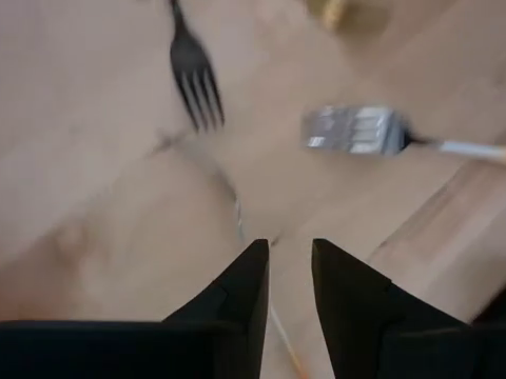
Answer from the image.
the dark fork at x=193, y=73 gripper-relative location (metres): left by 0.049, up by 0.053, forward by 0.121
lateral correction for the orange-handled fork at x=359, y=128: right
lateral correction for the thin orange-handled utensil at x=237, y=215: left
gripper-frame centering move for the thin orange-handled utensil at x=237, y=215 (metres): left by 0.022, down by 0.031
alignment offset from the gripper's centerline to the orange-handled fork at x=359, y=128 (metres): right by 0.052, up by 0.022
